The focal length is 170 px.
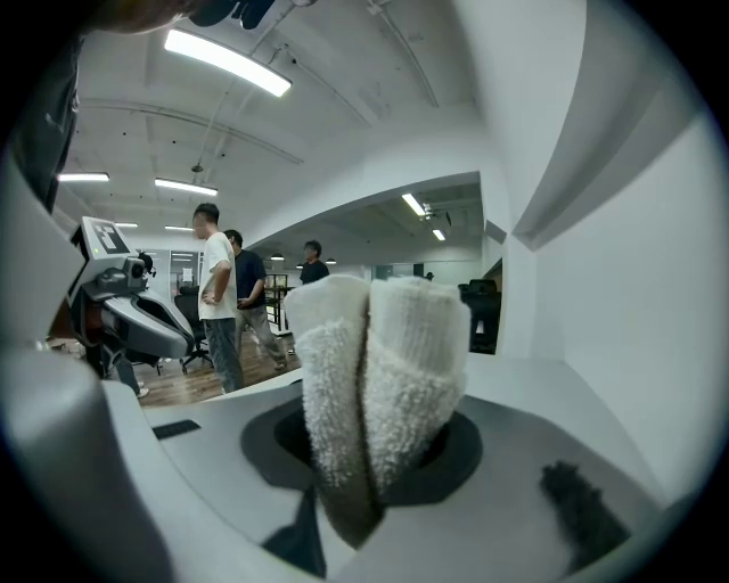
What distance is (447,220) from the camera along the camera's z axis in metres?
4.056

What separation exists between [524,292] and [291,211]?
136.85 inches

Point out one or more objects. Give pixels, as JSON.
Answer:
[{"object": "cloth", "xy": [381, 363]}]

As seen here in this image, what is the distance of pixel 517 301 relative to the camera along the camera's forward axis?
3.372ft

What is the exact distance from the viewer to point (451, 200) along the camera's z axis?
298.3cm

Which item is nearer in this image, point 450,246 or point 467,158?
point 467,158

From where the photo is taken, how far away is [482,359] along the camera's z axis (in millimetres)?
630

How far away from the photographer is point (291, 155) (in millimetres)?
2446

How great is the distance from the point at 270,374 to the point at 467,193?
477.5cm

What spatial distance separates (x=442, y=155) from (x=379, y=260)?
424.9cm

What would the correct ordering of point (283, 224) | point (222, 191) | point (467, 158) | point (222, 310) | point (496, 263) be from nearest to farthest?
1. point (222, 310)
2. point (467, 158)
3. point (496, 263)
4. point (283, 224)
5. point (222, 191)

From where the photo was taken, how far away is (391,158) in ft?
5.550

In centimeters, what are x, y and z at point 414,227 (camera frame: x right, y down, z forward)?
(143.8, -199.2, 494.1)

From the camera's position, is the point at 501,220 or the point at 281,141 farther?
the point at 281,141

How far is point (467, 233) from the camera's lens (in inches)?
185.23

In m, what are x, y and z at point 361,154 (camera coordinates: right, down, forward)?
(-0.070, -1.844, 1.922)

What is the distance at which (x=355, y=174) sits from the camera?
1.987 metres

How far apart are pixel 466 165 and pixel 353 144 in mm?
1626
